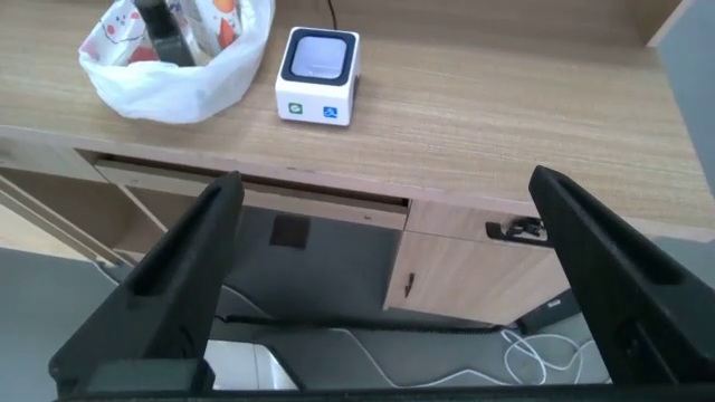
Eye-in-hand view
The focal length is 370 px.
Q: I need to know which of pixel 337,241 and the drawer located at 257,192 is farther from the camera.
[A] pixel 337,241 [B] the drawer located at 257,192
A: [A] pixel 337,241
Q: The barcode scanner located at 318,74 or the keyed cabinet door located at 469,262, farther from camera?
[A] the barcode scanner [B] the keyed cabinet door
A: [B] the keyed cabinet door
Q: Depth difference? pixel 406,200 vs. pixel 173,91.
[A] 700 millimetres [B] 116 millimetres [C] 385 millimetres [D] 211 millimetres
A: [B] 116 millimetres
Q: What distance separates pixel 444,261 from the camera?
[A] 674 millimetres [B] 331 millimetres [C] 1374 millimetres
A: [A] 674 millimetres
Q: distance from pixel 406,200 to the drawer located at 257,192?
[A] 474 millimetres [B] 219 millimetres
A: [B] 219 millimetres
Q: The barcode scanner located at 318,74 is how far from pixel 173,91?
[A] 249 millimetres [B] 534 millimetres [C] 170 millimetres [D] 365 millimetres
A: [C] 170 millimetres
